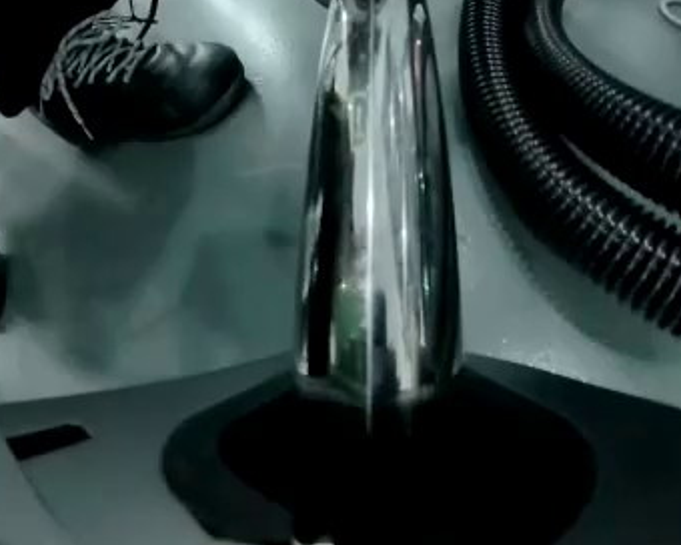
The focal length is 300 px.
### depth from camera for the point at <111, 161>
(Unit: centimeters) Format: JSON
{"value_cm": 25.8}

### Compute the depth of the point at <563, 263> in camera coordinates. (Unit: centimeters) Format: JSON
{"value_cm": 13.4}

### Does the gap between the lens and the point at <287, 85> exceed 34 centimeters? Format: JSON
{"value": false}

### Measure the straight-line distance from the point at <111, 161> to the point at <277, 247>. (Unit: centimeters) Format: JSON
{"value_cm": 22.8}

